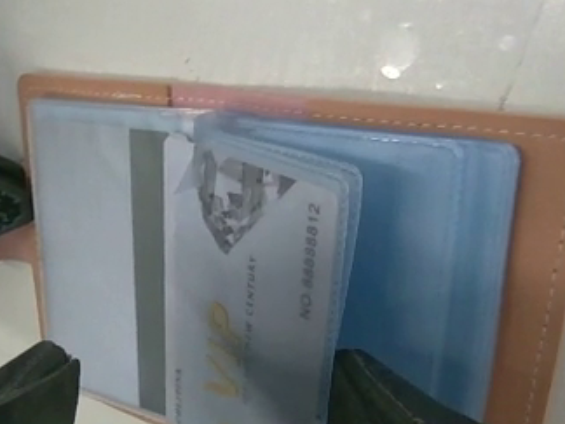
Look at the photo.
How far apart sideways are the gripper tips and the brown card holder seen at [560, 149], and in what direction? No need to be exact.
68 millimeters to the right.

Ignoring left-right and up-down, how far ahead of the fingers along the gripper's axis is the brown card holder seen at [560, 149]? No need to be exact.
19 millimeters.

